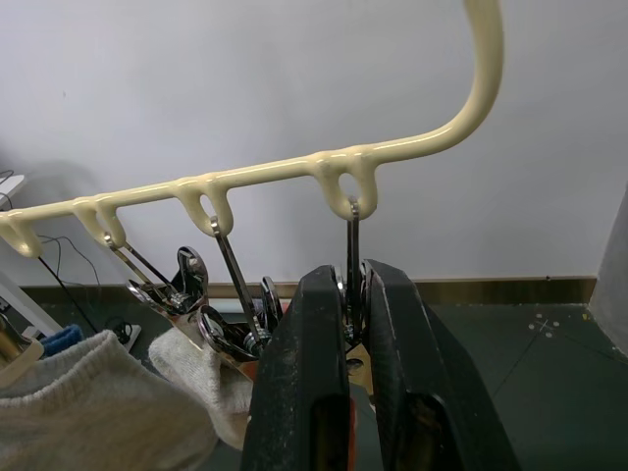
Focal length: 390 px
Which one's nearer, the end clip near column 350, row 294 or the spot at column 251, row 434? It's the spot at column 251, row 434.
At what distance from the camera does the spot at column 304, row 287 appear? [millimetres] About 84 millimetres from the camera.
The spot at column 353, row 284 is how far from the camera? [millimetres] I'd say 98 millimetres.
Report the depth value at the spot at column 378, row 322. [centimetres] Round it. The spot at column 378, row 322 sits about 8 centimetres away.
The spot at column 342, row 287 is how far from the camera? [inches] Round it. 4 inches or so.
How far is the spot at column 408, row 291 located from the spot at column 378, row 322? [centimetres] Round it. Just about 1 centimetre.
